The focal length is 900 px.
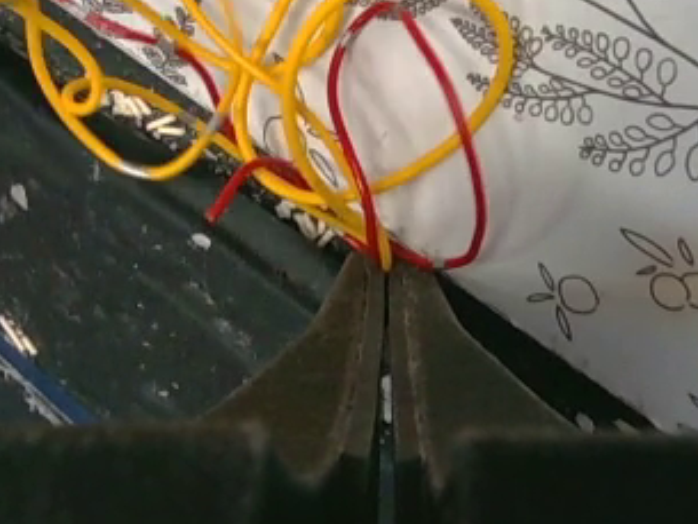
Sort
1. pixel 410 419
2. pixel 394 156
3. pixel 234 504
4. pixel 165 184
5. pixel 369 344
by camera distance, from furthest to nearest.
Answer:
pixel 165 184, pixel 394 156, pixel 369 344, pixel 410 419, pixel 234 504

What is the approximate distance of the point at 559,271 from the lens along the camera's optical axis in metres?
0.124

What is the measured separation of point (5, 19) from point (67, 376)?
79 mm

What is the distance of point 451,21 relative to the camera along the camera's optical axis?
0.120 metres

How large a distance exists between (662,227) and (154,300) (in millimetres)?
105

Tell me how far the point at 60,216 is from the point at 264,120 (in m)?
0.066

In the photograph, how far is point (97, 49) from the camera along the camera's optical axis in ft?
0.558

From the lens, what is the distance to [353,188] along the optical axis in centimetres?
13.9

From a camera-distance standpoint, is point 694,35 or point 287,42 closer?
point 694,35

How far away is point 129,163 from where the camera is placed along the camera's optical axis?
175mm

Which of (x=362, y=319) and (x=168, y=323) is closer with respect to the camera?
(x=362, y=319)

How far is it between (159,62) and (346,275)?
5.4 cm

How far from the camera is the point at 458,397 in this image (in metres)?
0.087

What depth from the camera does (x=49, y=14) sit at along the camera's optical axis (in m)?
0.170

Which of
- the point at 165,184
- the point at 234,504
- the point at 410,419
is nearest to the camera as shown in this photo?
the point at 234,504

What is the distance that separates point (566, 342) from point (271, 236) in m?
0.059

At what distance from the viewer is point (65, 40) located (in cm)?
16.7

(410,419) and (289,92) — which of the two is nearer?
(410,419)

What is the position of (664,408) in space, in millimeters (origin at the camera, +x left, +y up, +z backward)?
(-43, -20, -122)

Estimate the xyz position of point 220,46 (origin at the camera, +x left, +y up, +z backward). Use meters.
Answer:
(0.021, 0.035, -0.143)

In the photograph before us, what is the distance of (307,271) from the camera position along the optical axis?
0.160 meters

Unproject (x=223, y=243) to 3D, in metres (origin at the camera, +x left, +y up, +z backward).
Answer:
(0.023, 0.004, -0.168)

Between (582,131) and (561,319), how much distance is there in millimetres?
27
